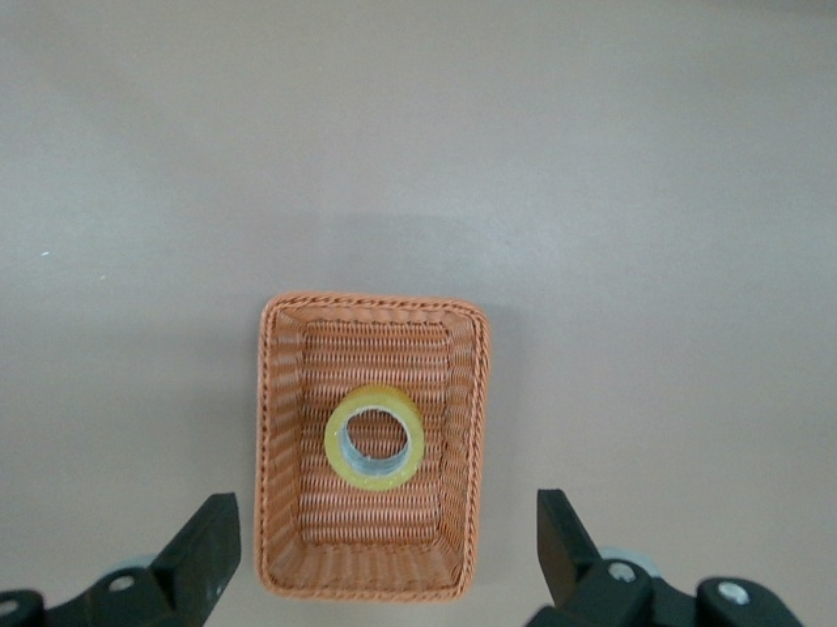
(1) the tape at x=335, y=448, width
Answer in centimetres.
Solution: 10.9 centimetres
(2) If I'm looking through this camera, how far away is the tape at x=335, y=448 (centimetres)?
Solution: 55.4 centimetres
